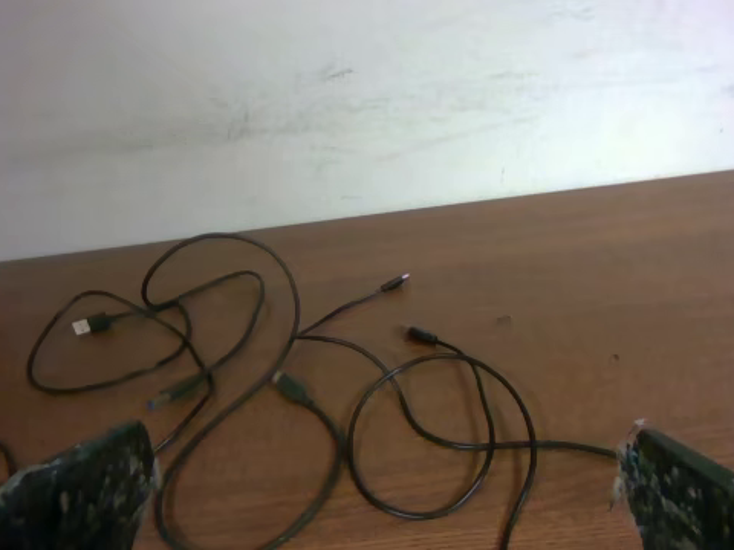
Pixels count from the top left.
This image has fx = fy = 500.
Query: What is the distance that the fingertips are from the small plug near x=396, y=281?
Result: 376 mm
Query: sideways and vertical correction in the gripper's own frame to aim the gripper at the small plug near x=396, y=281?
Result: left: 4 mm, then down: 139 mm
